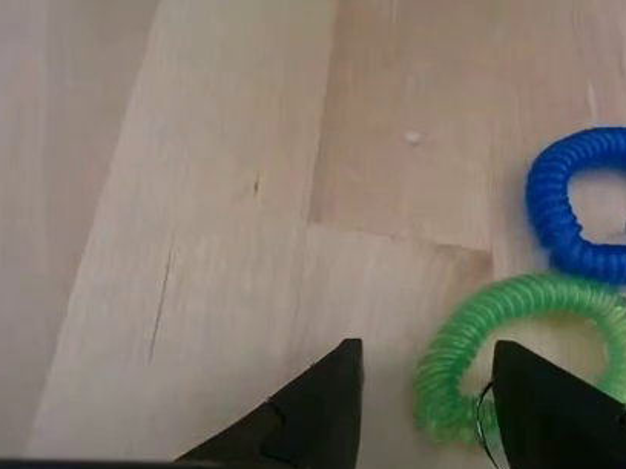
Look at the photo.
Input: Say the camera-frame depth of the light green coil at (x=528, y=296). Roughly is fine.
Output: 11 cm
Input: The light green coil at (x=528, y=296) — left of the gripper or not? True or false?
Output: False
